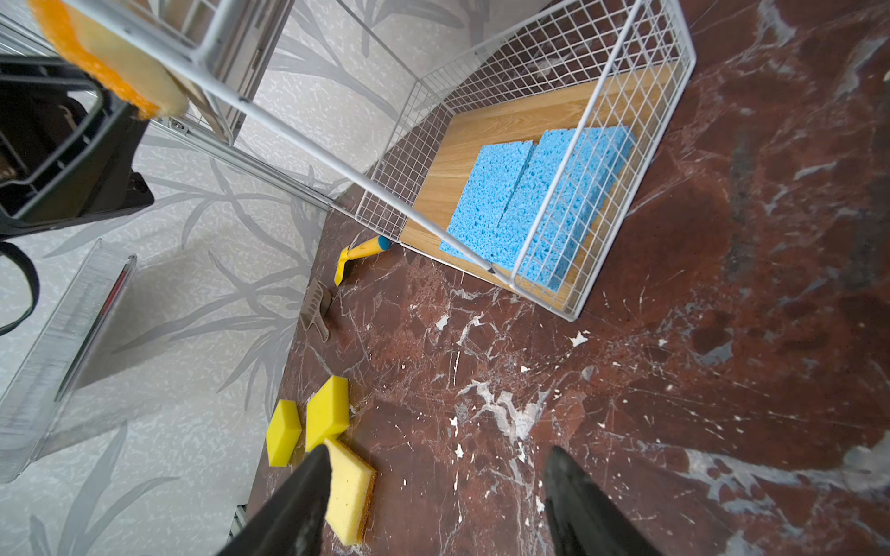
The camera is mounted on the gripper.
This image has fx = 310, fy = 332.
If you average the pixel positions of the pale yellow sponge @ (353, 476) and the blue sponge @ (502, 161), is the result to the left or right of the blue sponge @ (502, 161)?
left

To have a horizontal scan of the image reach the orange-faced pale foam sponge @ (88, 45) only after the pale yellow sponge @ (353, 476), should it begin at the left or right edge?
right

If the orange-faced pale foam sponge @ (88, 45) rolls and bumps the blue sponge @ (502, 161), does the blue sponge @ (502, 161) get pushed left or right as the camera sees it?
right

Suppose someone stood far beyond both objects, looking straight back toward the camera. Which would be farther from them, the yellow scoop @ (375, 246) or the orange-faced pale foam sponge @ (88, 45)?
the orange-faced pale foam sponge

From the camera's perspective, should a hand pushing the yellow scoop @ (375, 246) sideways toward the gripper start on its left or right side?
left

